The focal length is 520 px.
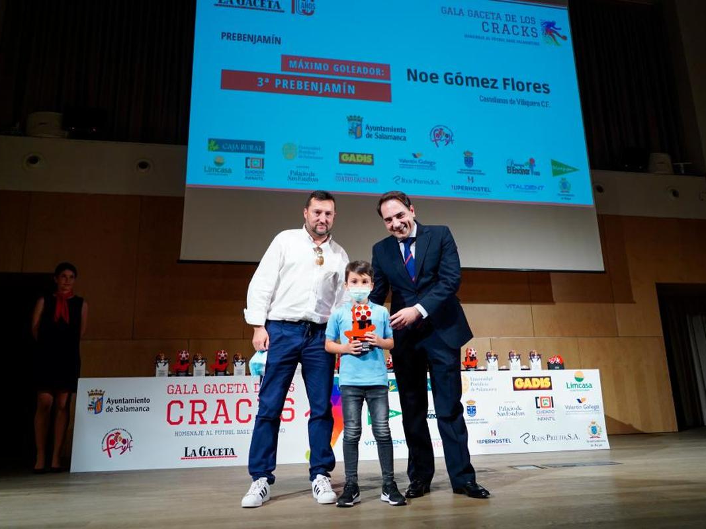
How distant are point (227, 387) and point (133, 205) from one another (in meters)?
2.22

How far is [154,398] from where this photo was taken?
3424mm

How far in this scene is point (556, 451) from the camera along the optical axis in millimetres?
3735

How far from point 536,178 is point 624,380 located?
2288 millimetres

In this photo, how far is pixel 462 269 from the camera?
469cm

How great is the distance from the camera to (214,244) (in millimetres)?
4148

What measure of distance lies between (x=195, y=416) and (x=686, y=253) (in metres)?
5.40

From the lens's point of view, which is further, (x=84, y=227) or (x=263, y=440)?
(x=84, y=227)

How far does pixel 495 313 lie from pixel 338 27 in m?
3.02

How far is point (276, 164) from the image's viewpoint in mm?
4218

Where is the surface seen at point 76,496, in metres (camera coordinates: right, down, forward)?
(-1.23, 1.03, 2.28)

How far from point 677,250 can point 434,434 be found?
3894 mm

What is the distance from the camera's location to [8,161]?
466cm

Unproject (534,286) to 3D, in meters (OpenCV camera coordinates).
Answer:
(1.83, 0.22, 5.26)

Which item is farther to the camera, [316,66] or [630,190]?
[630,190]

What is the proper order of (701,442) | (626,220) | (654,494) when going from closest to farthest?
(654,494) < (701,442) < (626,220)

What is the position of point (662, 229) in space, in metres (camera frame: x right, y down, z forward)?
(3.41, -0.39, 5.78)

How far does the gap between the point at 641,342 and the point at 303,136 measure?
13.2ft

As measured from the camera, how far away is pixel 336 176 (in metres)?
4.26

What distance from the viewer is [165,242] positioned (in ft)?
15.6

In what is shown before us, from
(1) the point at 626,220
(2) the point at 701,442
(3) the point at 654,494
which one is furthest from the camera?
(1) the point at 626,220

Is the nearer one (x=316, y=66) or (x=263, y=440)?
(x=263, y=440)

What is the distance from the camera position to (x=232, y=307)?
469 centimetres
